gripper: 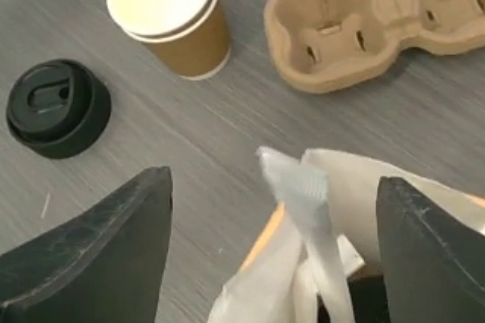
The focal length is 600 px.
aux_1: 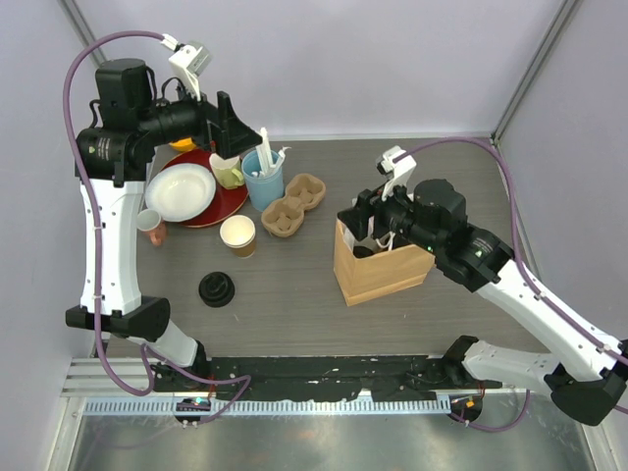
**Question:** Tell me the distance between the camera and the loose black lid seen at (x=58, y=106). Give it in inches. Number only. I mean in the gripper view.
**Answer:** 20.3

